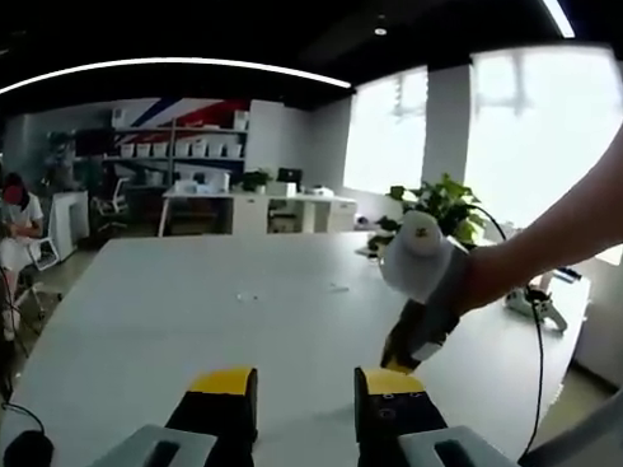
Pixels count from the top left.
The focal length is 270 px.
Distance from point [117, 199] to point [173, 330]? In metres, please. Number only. 5.04
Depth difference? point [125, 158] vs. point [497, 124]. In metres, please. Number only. 2.60
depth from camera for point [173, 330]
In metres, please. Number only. 0.44
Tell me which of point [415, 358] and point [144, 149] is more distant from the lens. point [144, 149]
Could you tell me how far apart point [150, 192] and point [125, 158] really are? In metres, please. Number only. 1.05
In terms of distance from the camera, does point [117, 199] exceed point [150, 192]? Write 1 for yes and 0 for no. 0
